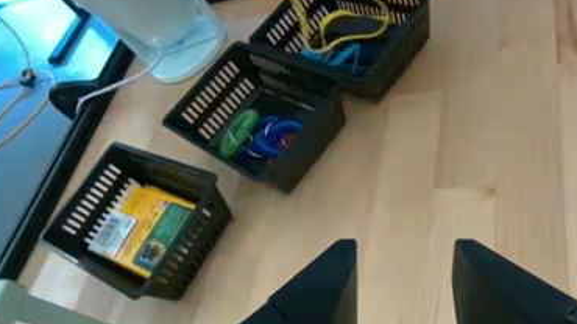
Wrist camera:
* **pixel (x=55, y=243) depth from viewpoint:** 0.48 m
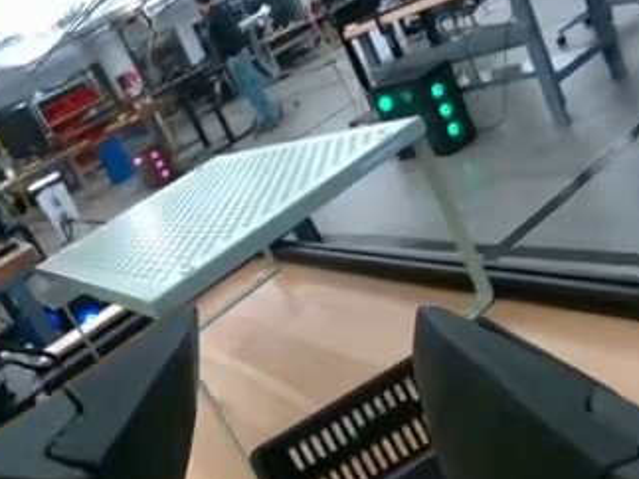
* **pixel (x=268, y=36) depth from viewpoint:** 4.57 m
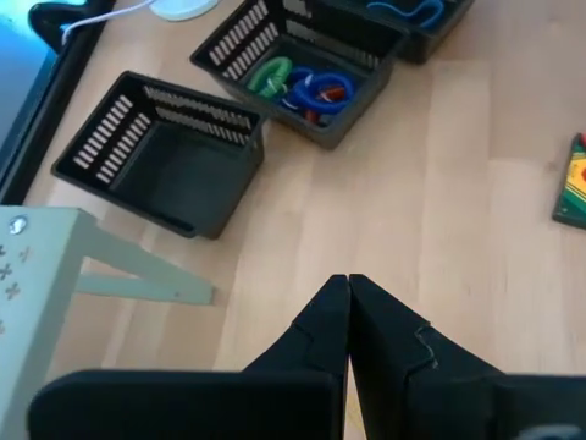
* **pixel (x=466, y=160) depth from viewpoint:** 0.31 m
